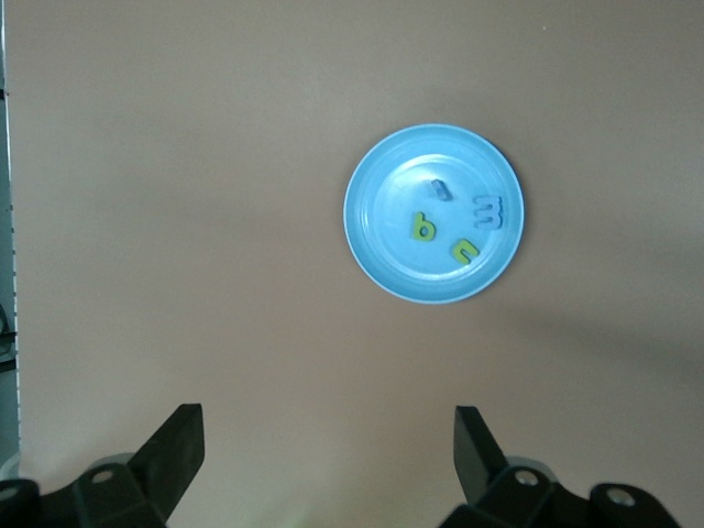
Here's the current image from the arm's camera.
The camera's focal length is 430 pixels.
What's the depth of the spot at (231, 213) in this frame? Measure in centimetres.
Roughly 57.9 cm.
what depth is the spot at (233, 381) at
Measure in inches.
About 25.3 in from the camera.
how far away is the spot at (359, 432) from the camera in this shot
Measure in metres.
Somewhere near 0.594 m.
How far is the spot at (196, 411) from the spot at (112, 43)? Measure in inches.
It comes to 24.7 in.
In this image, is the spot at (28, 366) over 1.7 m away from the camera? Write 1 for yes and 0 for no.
0
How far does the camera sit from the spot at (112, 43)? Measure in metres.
It's roughly 0.579 m from the lens.
